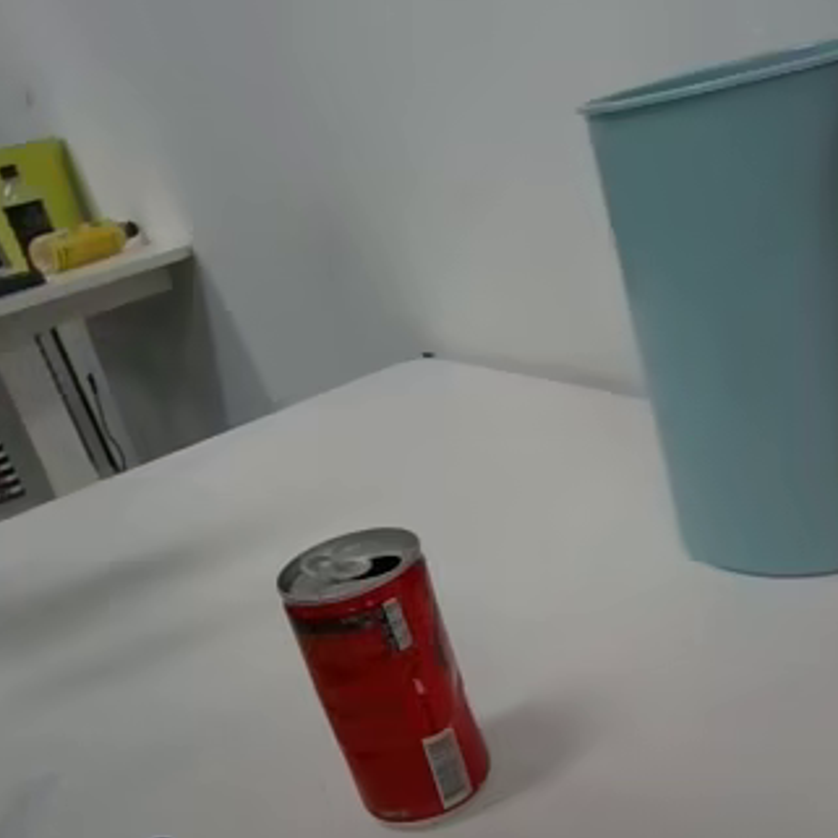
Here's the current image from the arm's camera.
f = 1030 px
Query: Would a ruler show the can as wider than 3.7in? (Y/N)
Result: N
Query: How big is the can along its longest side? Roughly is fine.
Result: About 4in.
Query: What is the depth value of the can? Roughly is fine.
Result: 14in from the camera.
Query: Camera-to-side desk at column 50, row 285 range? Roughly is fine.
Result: 62in.
